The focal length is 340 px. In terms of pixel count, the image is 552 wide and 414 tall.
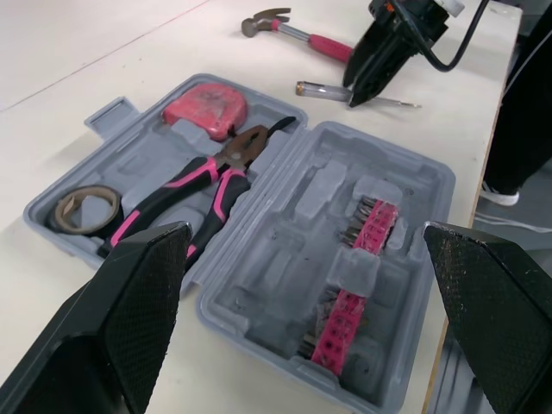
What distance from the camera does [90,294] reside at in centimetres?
6.2

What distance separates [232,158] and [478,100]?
30.1cm

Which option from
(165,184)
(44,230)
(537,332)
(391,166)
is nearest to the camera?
(537,332)

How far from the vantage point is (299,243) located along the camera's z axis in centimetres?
23.4

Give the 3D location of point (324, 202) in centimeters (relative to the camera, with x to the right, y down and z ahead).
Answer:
(3.5, -0.4, 24.8)

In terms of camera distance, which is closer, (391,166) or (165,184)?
(165,184)

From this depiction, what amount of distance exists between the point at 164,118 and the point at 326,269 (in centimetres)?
18.6

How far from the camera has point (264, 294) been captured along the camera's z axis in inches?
8.30

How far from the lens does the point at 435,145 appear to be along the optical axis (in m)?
0.325

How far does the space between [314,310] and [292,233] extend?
55mm

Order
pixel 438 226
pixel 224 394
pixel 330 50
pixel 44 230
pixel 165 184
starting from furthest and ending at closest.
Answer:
pixel 330 50, pixel 165 184, pixel 44 230, pixel 224 394, pixel 438 226

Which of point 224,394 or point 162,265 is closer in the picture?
point 162,265

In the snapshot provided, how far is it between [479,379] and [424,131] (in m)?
0.303

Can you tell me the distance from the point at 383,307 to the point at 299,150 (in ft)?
0.435

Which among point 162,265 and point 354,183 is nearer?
point 162,265

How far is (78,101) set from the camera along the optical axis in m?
0.310

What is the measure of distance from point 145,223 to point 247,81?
0.199 metres

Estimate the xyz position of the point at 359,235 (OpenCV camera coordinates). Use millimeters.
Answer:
(57, 19, 233)

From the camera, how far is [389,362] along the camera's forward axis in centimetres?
18.9

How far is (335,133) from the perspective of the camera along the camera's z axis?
29.1 centimetres

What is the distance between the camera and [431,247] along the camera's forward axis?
0.101 meters

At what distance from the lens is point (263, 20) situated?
41.3 cm

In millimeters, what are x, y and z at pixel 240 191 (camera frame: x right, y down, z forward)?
(-26, -12, 248)
